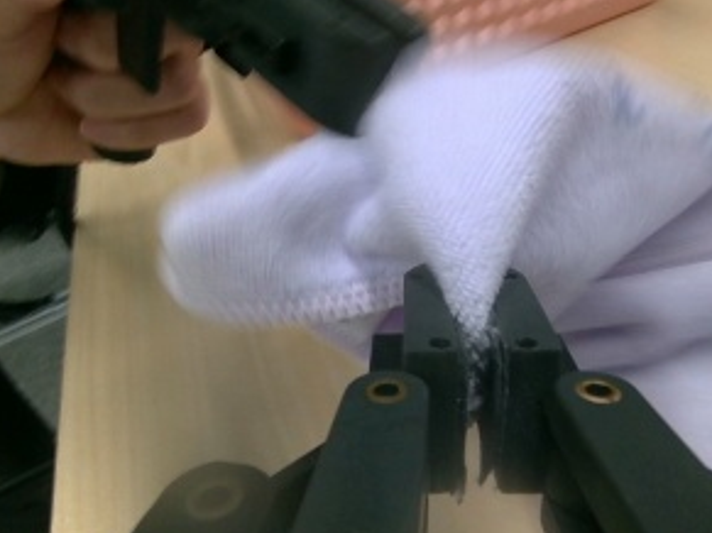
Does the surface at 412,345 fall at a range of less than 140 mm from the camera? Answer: Yes
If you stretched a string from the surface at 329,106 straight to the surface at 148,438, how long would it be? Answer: Approximately 151 mm
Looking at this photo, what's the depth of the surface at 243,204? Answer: Approximately 143 mm
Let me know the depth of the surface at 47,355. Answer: Approximately 1271 mm
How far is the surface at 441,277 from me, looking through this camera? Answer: Approximately 99 mm
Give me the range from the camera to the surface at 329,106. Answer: Approximately 128 mm
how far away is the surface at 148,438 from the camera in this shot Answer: Approximately 210 mm
